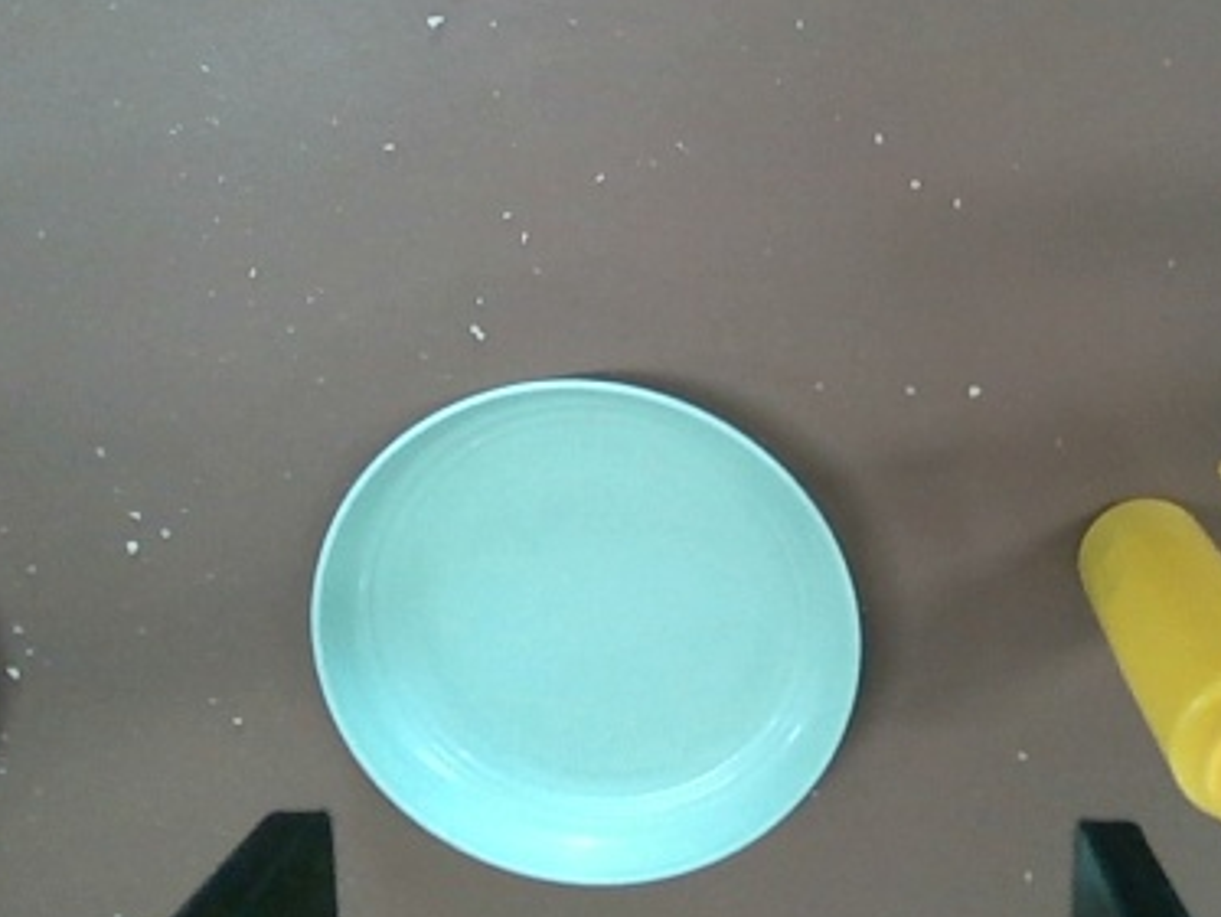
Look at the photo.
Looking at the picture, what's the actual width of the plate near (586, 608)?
Around 0.197 metres across.
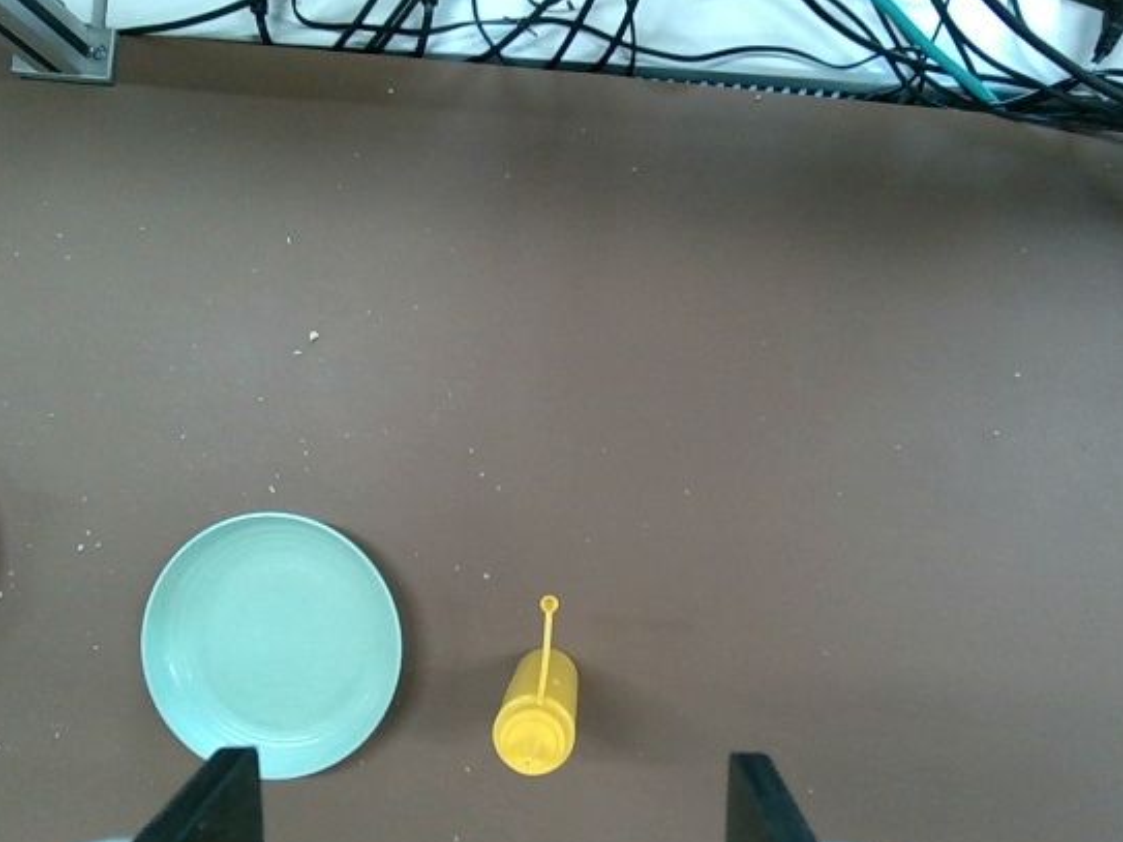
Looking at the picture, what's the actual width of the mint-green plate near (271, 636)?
Around 0.194 metres across.
